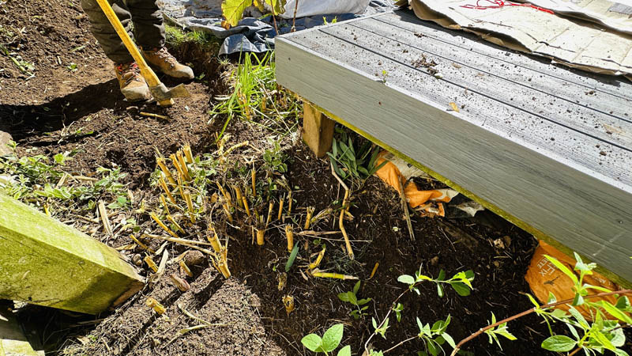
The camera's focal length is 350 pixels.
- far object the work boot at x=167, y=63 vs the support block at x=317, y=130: the work boot
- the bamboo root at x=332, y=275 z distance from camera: 0.984 m
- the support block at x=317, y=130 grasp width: 0.110 m
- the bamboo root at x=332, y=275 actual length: 0.133 m
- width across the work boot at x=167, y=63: 0.089 m
